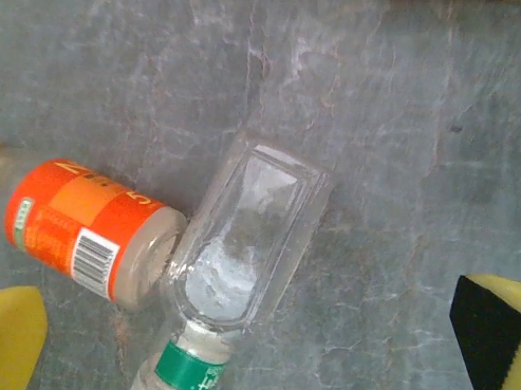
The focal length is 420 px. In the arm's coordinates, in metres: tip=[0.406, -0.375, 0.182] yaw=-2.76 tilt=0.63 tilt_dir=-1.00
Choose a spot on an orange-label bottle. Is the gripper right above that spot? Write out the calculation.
Orange-label bottle: pixel (82, 230)
Spot straight below the gripper: (281, 251)
Offset right in the image ≈ -0.100 m
Offset up in the image ≈ 0.010 m
Image right, in the arm's axes = (cos(yaw), sin(yaw)) = (cos(-2.76), sin(-2.76)) = (-0.928, -0.372)
Image up, in the arm's axes = (-sin(yaw), cos(yaw)) = (0.372, -0.928)
Move = offset right × image right + offset up × image up = -0.100 × (-0.928, -0.372) + 0.010 × (0.372, -0.928) = (0.097, 0.028) m
Goal = tip + move = (0.406, -0.375) + (0.097, 0.028) = (0.503, -0.347) m
Length of the move = √(0.097² + 0.028²) = 0.101 m
Lined up (within 0.02 m)? 0.101 ≥ 0.02, so no
